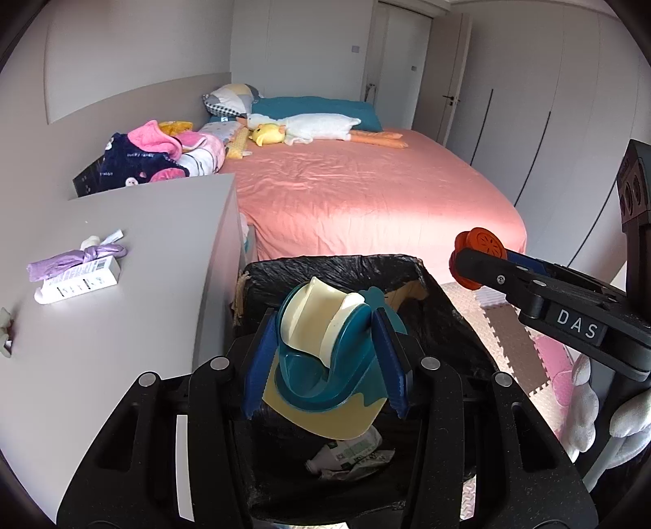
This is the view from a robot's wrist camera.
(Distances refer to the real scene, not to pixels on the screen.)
est. distance pixel (521, 144) to pixel (507, 84): 62.5cm
the black-lined trash bin at (326, 267) depth value: 42.3cm
